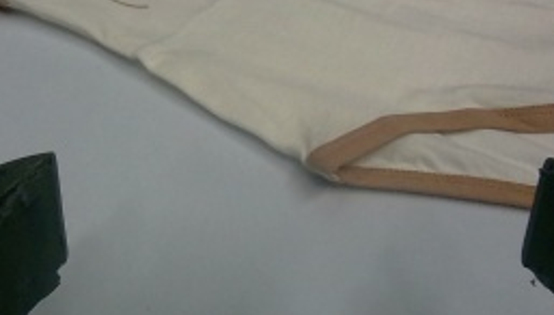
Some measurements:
I need to know which of the point at (139, 22) and the point at (11, 283) is farther from the camera.
1) the point at (11, 283)
2) the point at (139, 22)

2)

Measure the point at (246, 14) to the point at (139, 22), straight line.
1) 0.6cm
2) 2.6cm
3) 5.5cm
4) 1.2cm

3)

What's the camera depth reading for the point at (404, 231)?
1) 16.1cm
2) 10.1cm
3) 6.3cm
4) 4.0cm

1)

Estimate the distance that separates the point at (404, 231) and the point at (421, 231).

0.6cm

I wonder if the point at (238, 169) is further away from the camera than the point at (246, 14).
1) Yes
2) No

2)

How far is the point at (179, 208) from where the picture was taken?
1) 31.1cm
2) 15.9cm
3) 8.1cm

2)

Now find how far the point at (179, 208) is from the point at (238, 169).
1) 5.2cm
2) 2.7cm

2)

